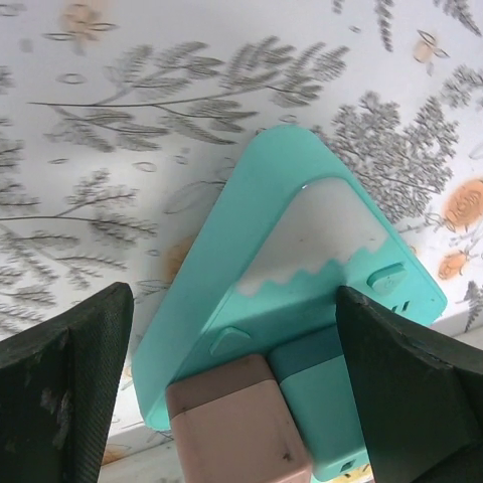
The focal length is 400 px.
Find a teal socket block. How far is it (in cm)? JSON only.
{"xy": [258, 231], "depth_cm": 11.8}
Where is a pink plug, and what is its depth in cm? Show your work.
Position in the image: (237, 428)
Edge pixels: (177, 447), (290, 415)
Size in pixels = √((290 - 177)² + (447 - 415)²) = 117 px
True size ≈ 3.9 cm
Distance = focal length · true size / size in pixels = 400 · 3.9 / 117 = 13.3 cm
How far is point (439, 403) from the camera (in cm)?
7.2
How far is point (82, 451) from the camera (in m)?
0.102
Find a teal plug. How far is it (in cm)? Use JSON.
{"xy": [318, 387], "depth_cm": 13.6}
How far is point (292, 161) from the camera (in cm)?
11.7
